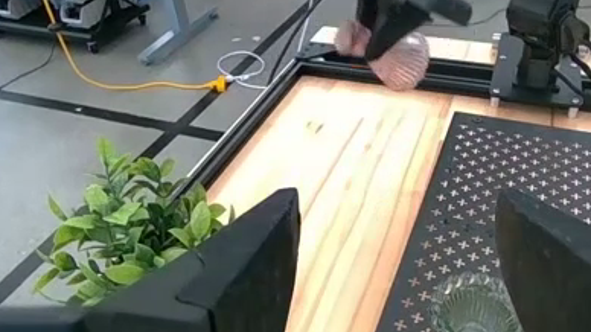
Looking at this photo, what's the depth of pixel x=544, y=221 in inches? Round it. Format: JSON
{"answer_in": 3}

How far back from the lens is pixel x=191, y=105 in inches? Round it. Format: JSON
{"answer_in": 101}

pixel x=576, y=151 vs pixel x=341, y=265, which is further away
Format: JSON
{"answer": "pixel x=341, y=265"}

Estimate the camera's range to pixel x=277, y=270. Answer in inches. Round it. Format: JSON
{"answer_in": 3}

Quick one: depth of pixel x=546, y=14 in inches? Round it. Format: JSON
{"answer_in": 23}

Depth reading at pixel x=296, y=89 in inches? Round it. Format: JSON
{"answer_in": 31}

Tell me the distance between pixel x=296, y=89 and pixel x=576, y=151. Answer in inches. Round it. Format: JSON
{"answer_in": 19}

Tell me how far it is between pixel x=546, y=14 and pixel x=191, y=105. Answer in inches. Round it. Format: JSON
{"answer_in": 85}

